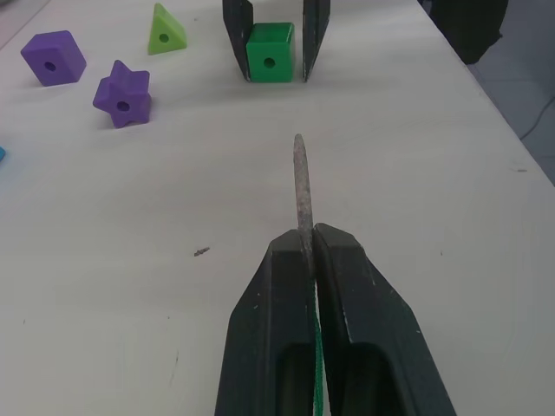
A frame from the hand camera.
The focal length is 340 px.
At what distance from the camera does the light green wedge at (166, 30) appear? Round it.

28 centimetres

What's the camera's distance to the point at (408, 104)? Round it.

21 centimetres

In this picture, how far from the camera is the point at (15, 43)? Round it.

33 centimetres

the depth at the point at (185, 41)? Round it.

29 centimetres

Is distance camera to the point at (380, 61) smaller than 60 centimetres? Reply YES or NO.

YES

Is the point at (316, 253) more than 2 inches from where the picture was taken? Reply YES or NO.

YES

